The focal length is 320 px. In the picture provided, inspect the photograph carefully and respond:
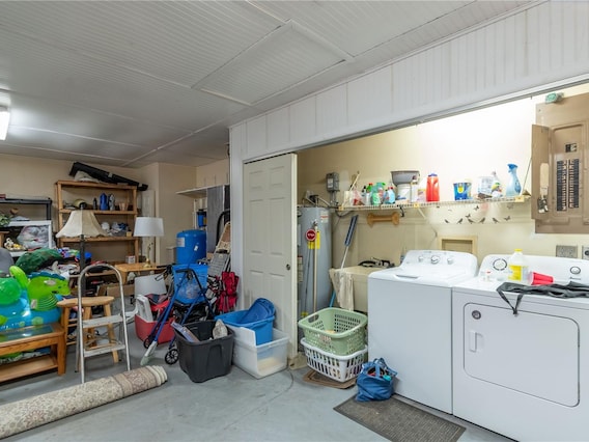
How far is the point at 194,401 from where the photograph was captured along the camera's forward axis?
2501 millimetres

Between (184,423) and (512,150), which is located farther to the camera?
(512,150)

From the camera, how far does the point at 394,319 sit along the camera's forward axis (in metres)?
2.55

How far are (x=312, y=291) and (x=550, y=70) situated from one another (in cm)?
297

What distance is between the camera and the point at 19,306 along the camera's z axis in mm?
2957

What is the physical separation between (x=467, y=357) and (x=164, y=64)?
3.08m

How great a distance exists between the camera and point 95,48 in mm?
2188

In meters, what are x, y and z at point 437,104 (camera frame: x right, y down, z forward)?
(0.98, -0.80, 2.20)

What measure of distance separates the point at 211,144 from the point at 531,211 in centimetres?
409

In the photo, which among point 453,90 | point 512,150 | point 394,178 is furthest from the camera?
point 394,178

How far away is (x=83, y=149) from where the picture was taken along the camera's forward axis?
5.10 metres

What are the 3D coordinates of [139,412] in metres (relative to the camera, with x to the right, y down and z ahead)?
(-1.16, 1.43, 2.35)

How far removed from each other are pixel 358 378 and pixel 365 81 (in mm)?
2402

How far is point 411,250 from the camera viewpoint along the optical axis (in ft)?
10.6

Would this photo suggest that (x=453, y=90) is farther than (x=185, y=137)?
No

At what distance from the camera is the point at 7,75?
2562mm

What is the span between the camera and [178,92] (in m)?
2.97

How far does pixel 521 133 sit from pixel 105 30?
322 centimetres

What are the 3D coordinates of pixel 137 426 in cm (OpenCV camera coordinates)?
(-109, 142, 217)

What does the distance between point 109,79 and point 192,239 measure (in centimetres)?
284

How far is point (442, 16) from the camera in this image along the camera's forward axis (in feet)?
6.26

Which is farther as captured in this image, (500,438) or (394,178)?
(394,178)

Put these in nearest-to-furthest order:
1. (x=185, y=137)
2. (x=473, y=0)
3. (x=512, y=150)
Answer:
1. (x=473, y=0)
2. (x=512, y=150)
3. (x=185, y=137)
